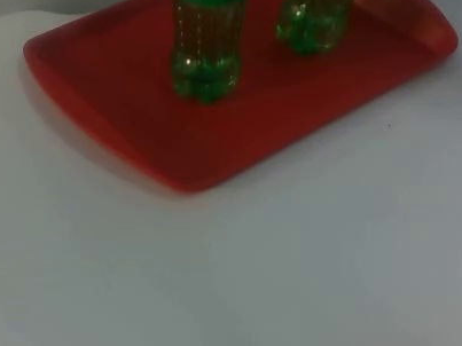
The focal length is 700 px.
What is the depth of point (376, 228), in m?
0.54
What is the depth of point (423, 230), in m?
0.54
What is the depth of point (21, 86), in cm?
65.7
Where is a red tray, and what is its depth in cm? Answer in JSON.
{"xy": [101, 64], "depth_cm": 67.2}
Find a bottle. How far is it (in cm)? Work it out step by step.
Position in the image: (208, 9)
Endpoints: (175, 42), (239, 43)
Size in the image = sqrt((239 - 175)^2 + (43 - 42)^2) = 64 px
Real size ≈ 5.5 cm
Depth = focal length * real size / size in the image = 700 * 5.5 / 64 = 60.2 cm
